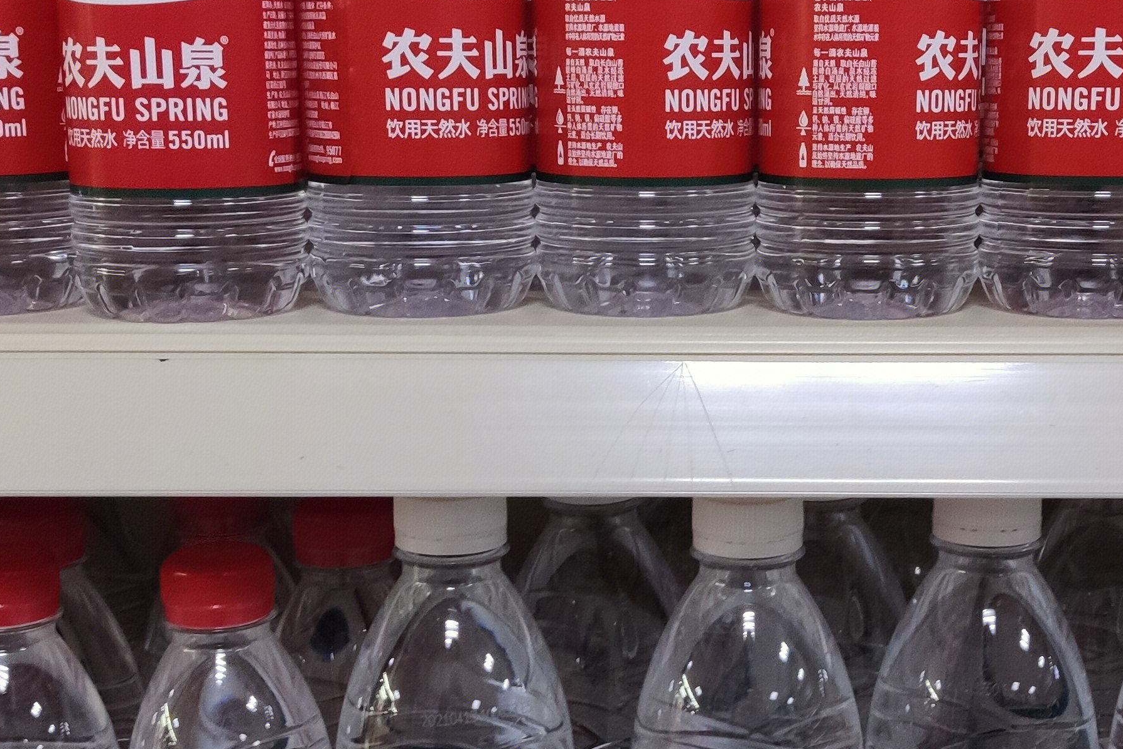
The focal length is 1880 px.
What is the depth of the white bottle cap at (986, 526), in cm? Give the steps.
Opposite edges: (932, 522), (1041, 522)
Real size: about 3.4 cm
Size in pixels = 1041 - 932 = 109 px
Distance = focal length * real size / size in pixels = 1880 * 3.4 / 109 = 58.6 cm
